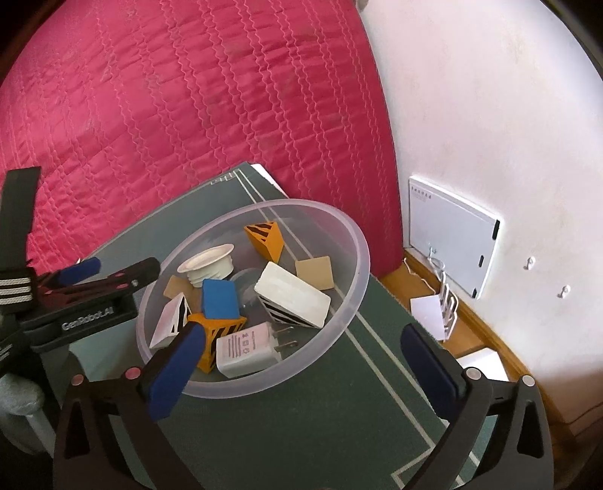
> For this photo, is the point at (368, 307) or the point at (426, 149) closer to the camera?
point at (368, 307)
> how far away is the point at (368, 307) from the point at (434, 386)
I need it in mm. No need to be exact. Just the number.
106
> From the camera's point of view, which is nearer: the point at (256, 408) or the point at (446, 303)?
point at (256, 408)
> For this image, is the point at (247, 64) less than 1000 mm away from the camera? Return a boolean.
True
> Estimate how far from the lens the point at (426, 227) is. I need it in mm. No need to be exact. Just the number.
803
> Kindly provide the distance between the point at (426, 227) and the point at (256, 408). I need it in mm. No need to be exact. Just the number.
872
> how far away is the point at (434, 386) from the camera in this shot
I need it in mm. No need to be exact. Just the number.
66
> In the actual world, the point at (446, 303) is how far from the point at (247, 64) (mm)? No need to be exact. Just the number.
1071
